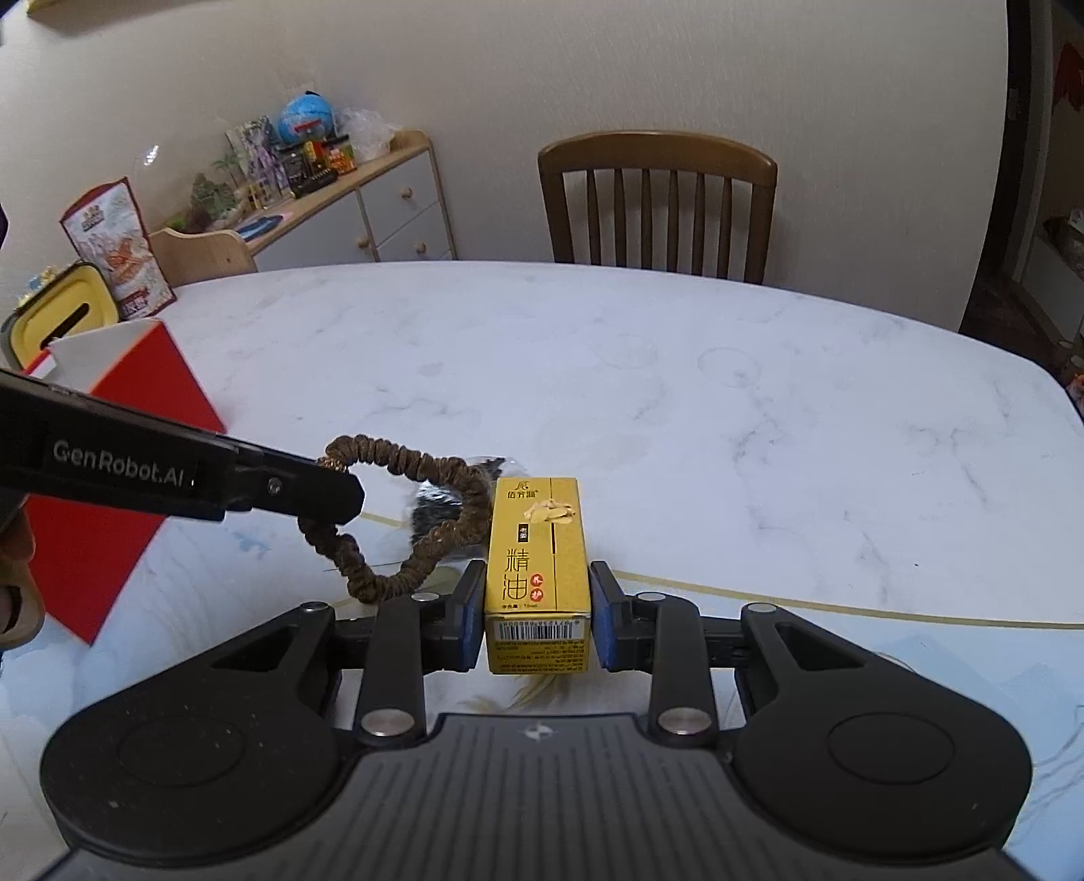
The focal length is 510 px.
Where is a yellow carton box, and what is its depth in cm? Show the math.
Location: (536, 576)
Edges: (487, 575), (587, 575)
Size in the image = 587 - 487 = 100 px
True size ≈ 2.7 cm
Depth = focal length × true size / size in the image = 510 × 2.7 / 100 = 13.8 cm
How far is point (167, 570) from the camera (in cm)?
25.5
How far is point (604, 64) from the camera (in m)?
0.771
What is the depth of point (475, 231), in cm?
114.0
